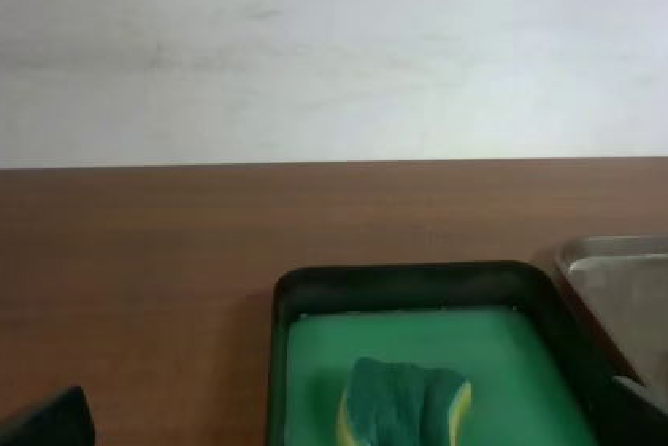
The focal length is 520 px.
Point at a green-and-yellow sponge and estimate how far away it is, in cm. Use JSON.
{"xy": [405, 402], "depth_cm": 26.9}
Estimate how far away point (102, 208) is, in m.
0.52
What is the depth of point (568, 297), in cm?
39.9
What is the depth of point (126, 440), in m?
0.28
